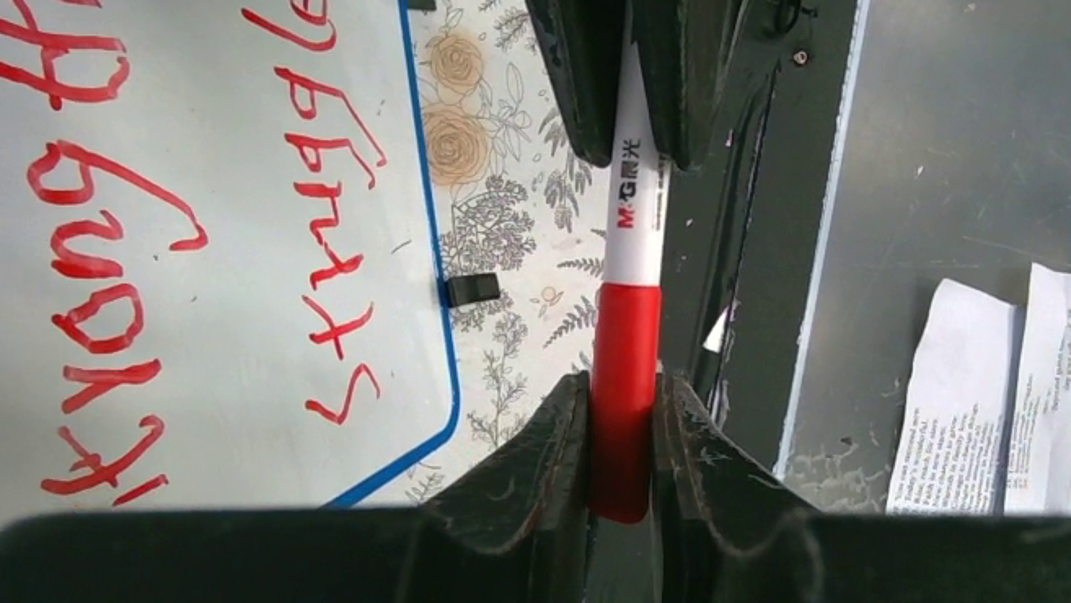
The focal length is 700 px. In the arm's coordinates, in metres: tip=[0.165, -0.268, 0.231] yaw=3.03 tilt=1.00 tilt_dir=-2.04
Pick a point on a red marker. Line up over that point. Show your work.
Red marker: pixel (628, 297)
Spot straight below the gripper: (438, 358)
Offset right in the picture ≈ -0.014 m (measured in the arm's xy plane; from this camera angle, the point appears right of the landing spot)
Offset up in the picture ≈ 0.019 m
Picture right, in the arm's axes = (cos(yaw), sin(yaw)) = (cos(3.03), sin(3.03)) = (-0.994, 0.111)
Picture up, in the arm's axes = (-sin(yaw), cos(yaw)) = (-0.111, -0.994)
Move = offset right × picture right + offset up × picture up = -0.014 × (-0.994, 0.111) + 0.019 × (-0.111, -0.994) = (0.012, -0.020) m
Target = tip + move = (0.165, -0.268) + (0.012, -0.020) = (0.177, -0.288) m
Distance to move = √(0.012² + (-0.020)²) = 0.023 m
Lined up already (within 0.02 m)? 0.023 ≥ 0.02, so no
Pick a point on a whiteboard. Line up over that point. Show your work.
Whiteboard: pixel (201, 344)
Spot straight below the gripper: (438, 358)
Offset right in the picture ≈ -0.083 m
Offset up in the picture ≈ 0.008 m
Picture right, in the arm's axes = (cos(yaw), sin(yaw)) = (cos(3.03), sin(3.03)) = (-0.994, 0.111)
Picture up, in the arm's axes = (-sin(yaw), cos(yaw)) = (-0.111, -0.994)
Move = offset right × picture right + offset up × picture up = -0.083 × (-0.994, 0.111) + 0.008 × (-0.111, -0.994) = (0.082, -0.017) m
Target = tip + move = (0.165, -0.268) + (0.082, -0.017) = (0.247, -0.285) m
Distance to move = √(0.082² + (-0.017)²) = 0.084 m
Lined up already (within 0.02 m)? 0.084 ≥ 0.02, so no
